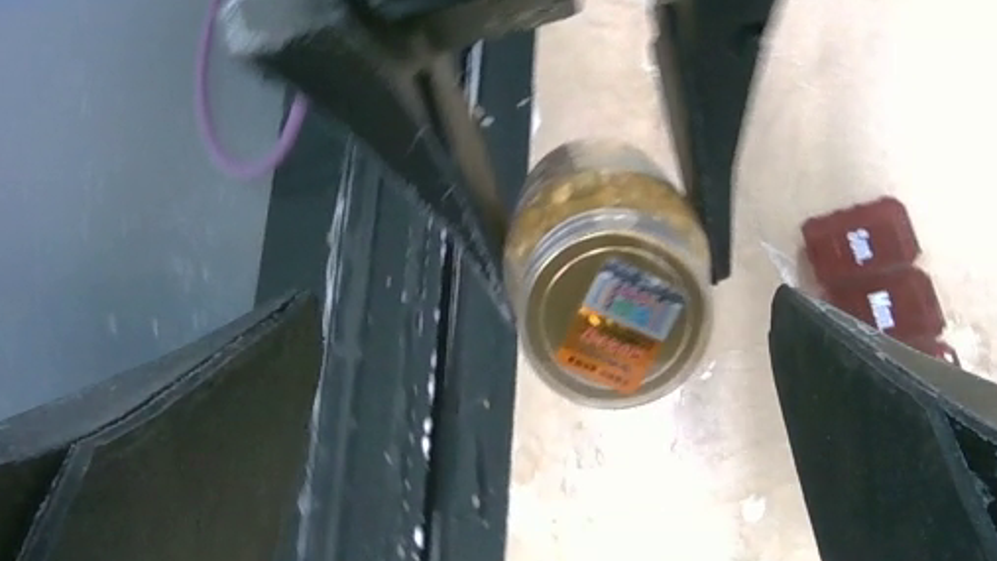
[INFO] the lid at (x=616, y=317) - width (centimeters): 3.7
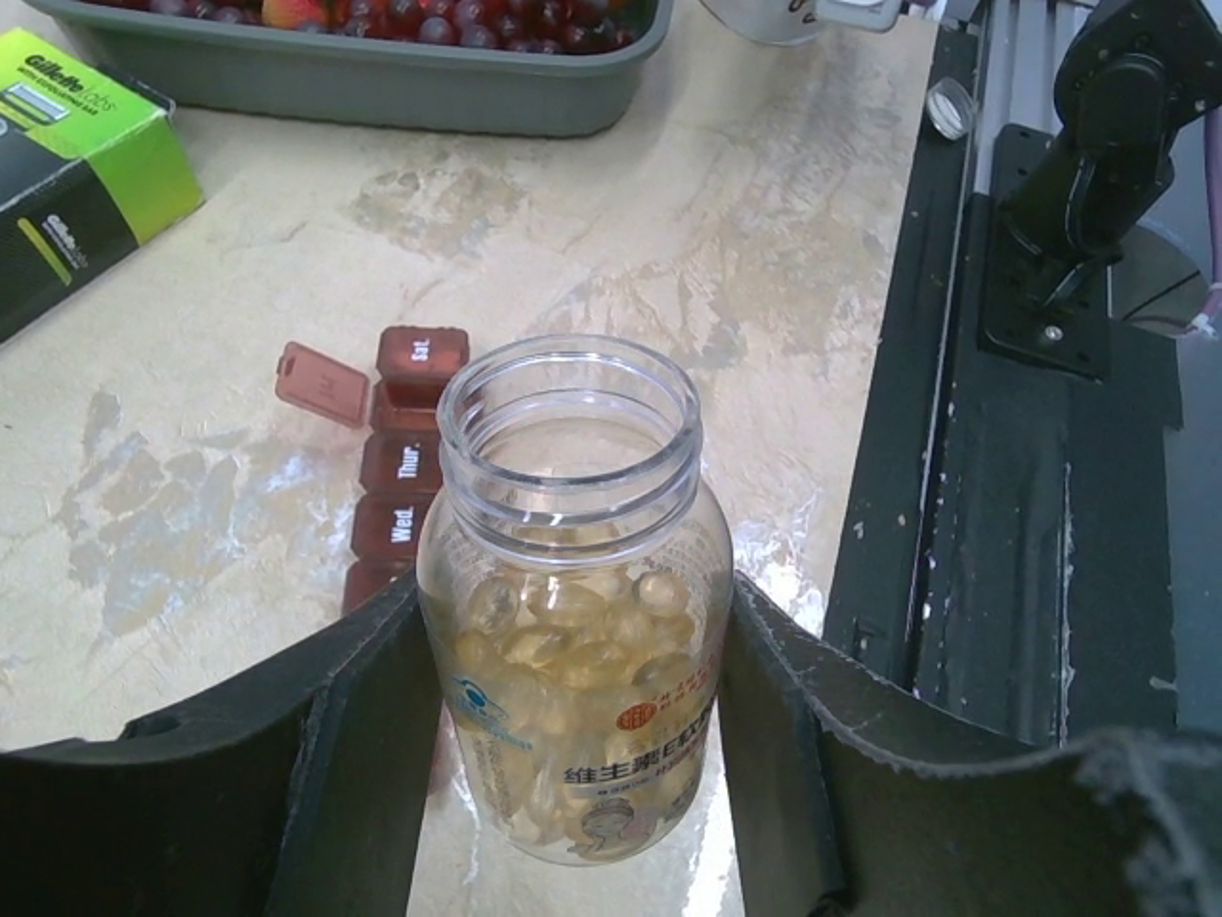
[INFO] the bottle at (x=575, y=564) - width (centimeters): 4.7
